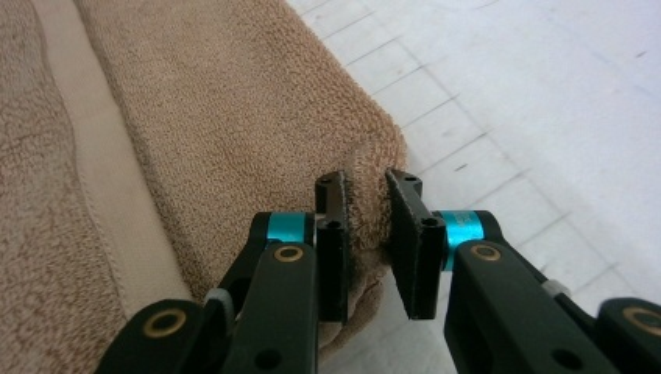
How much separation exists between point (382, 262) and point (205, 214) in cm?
5.6

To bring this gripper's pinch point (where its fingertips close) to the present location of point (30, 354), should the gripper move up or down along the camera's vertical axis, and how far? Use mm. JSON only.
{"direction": "down", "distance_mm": 36}

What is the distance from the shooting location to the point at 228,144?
0.121m

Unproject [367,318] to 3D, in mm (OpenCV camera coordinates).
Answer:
(10, 35, 91)

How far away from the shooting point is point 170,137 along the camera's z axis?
12.6 centimetres

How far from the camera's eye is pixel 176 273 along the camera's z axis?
3.85 inches

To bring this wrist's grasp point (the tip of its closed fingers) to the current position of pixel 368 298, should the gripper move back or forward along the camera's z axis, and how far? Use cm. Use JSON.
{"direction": "back", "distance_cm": 2.0}

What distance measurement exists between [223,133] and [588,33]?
15.3cm

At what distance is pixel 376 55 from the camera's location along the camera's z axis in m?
0.144

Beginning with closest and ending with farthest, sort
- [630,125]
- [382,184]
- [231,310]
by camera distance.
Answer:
[231,310] < [382,184] < [630,125]

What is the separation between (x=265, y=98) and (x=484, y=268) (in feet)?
0.328

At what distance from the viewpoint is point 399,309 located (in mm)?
94

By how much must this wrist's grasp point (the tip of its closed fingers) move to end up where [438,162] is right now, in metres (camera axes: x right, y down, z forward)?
(0.031, -0.017, 0.011)

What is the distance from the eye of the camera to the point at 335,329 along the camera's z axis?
85 millimetres

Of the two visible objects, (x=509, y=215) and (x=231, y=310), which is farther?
(x=509, y=215)

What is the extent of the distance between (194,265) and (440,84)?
0.112 metres

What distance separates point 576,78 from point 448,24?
0.056 m

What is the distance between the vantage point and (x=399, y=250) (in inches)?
3.44

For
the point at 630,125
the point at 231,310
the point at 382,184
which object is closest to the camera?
the point at 231,310

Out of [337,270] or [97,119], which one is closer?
[337,270]

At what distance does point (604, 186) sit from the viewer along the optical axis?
11.5cm

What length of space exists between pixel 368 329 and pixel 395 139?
59mm

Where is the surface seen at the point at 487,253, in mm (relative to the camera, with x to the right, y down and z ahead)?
(33, 14, 70)

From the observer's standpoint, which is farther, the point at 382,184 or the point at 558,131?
the point at 558,131

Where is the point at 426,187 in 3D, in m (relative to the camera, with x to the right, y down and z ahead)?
(0.035, 0.000, 0.121)

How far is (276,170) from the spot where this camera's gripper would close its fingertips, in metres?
0.030

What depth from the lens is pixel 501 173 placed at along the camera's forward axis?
0.394 ft
